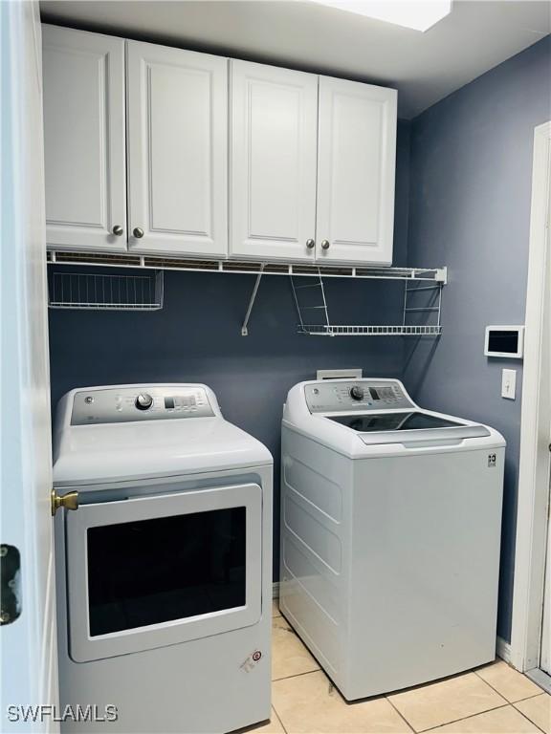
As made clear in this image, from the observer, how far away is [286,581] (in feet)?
7.96

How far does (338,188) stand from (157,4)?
2.98 feet

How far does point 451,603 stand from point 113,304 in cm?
178

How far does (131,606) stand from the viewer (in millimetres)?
1532

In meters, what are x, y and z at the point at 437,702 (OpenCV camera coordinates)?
(0.59, 1.23, 1.87)

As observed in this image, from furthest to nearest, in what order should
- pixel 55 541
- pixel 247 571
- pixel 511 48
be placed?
pixel 511 48, pixel 247 571, pixel 55 541

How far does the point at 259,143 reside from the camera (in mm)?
2002

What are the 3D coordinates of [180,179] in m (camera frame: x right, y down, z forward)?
(-0.35, -0.70, 1.91)

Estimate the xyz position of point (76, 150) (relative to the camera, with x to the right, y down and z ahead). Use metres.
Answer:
(-0.69, -0.74, 1.77)

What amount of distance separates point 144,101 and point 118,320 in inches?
34.2

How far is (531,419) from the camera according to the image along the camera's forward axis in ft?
6.41

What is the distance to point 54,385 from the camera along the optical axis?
2.15 meters

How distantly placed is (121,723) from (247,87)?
7.21 feet

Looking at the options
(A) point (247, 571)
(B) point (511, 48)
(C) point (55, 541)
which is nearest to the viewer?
(C) point (55, 541)

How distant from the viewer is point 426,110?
2.54 metres

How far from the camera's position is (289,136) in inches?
80.3

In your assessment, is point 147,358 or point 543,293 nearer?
point 543,293

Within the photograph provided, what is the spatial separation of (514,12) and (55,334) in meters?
2.05

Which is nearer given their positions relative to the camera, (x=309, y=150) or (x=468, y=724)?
(x=468, y=724)

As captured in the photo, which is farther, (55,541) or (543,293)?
(543,293)

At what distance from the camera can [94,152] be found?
179 cm

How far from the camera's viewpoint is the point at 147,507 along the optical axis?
4.91 ft

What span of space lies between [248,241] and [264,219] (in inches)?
4.4
